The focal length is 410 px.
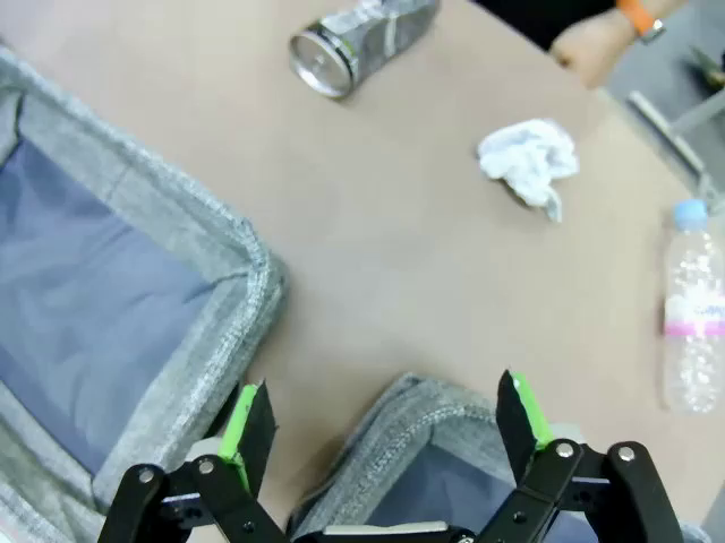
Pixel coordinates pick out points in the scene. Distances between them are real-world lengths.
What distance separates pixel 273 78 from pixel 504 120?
170mm

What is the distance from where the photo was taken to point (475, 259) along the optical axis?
0.26 meters

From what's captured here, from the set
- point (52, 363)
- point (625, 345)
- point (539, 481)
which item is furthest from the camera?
point (625, 345)

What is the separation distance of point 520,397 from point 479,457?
14.3cm

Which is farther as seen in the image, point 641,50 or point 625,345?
point 641,50

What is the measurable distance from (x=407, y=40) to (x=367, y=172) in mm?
108

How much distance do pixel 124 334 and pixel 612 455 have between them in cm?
25.3

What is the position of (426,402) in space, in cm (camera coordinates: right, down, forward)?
(2.9, 5.4, 18.2)

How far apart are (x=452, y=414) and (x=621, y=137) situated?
29.1 cm

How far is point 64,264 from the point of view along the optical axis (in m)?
0.23

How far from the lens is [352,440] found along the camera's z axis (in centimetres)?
23.3

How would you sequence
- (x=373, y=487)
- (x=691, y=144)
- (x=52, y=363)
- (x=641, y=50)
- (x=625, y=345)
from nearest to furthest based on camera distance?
(x=373, y=487) < (x=52, y=363) < (x=625, y=345) < (x=641, y=50) < (x=691, y=144)

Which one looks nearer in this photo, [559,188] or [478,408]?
[478,408]

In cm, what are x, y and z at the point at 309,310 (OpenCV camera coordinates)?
(-3.1, 1.7, 24.8)

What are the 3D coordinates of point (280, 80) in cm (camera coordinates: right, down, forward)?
(-5.7, -14.1, 26.5)

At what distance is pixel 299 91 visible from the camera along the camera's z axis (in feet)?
0.87

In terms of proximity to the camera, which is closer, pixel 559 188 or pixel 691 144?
pixel 559 188

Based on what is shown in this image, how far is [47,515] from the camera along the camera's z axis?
162 millimetres

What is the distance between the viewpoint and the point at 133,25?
25.8 cm

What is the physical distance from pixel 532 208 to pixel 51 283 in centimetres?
33.7

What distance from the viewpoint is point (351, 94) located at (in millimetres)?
269

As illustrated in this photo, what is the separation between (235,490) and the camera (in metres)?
0.09

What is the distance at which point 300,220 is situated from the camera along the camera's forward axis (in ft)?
0.83
